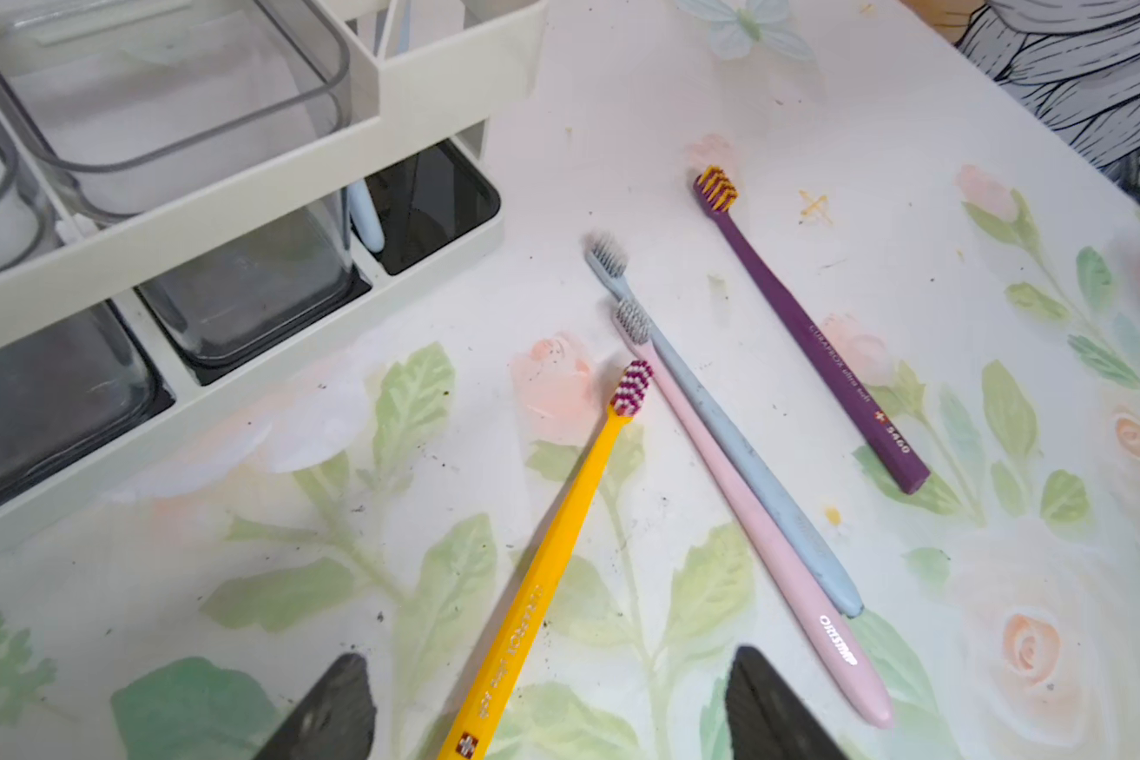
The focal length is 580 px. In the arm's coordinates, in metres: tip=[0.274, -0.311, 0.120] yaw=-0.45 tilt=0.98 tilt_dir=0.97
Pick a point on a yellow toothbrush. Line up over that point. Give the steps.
Yellow toothbrush: at (523, 621)
Spot straight below the gripper: (481, 690)
Gap right in the image ≈ 0.014 m
Gap up in the image ≈ 0.020 m
Image right, in the arm's axes = (cos(yaw), sin(yaw)) = (cos(-0.45), sin(-0.45)) = (0.900, -0.435)
Image up, in the arm's axes = (-sin(yaw), cos(yaw)) = (0.435, 0.900)
Move = gap right * image right + gap up * image up = 0.014 * (0.900, -0.435) + 0.020 * (0.435, 0.900) = (0.021, 0.012) m
Goal = tip + move = (0.274, -0.311) + (0.021, 0.012) = (0.295, -0.299) m
Distance to move = sqrt(0.021^2 + 0.012^2) = 0.024 m
Already lined up (within 0.02 m)? 0.024 >= 0.02, so no
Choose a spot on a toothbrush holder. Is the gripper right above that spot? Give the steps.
Toothbrush holder: at (461, 79)
Spot straight below the gripper: (481, 690)
Gap right in the image ≈ -0.024 m
Gap up in the image ≈ 0.153 m
Image right, in the arm's axes = (cos(yaw), sin(yaw)) = (cos(-0.45), sin(-0.45)) = (0.900, -0.435)
Image up, in the arm's axes = (-sin(yaw), cos(yaw)) = (0.435, 0.900)
Move = gap right * image right + gap up * image up = -0.024 * (0.900, -0.435) + 0.153 * (0.435, 0.900) = (0.045, 0.148) m
Goal = tip + move = (0.274, -0.311) + (0.045, 0.148) = (0.319, -0.163) m
Distance to move = sqrt(0.045^2 + 0.148^2) = 0.155 m
Lined up (within 0.02 m)? 0.155 >= 0.02, so no
